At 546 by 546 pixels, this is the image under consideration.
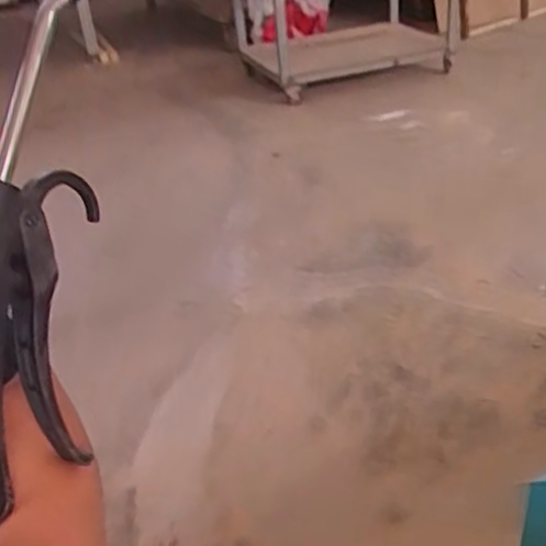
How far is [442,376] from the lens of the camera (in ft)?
6.687

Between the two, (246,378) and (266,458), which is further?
(246,378)

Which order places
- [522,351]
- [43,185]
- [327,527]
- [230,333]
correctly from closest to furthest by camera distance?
[43,185]
[327,527]
[522,351]
[230,333]

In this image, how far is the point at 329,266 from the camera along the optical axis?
2446mm

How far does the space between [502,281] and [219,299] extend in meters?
0.902

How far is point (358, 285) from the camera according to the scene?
2.334 metres

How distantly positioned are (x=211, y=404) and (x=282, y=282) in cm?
55.3

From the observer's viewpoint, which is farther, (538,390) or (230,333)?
(230,333)

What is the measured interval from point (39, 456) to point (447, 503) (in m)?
1.532

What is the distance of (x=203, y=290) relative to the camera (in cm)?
239.2

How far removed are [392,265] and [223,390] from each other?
0.700 metres

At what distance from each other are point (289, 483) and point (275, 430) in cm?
21.5

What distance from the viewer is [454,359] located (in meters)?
2.056

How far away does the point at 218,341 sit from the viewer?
2.236 metres

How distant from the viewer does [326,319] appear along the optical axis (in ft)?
7.446

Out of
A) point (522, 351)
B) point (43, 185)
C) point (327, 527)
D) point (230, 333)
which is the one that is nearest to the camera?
point (43, 185)

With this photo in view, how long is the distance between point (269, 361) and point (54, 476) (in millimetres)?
1827

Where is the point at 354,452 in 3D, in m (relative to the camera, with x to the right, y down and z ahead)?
(0.205, 0.451, 1.786)

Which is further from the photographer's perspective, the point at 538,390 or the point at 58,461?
the point at 538,390

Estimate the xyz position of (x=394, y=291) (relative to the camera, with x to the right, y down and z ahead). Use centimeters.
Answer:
(38.5, 6.3, 228.7)

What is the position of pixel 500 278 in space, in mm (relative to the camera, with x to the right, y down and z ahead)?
(718, 21, 2287)

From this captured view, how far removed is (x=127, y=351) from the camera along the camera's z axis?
2.197 m

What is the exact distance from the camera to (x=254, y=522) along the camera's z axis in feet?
5.421
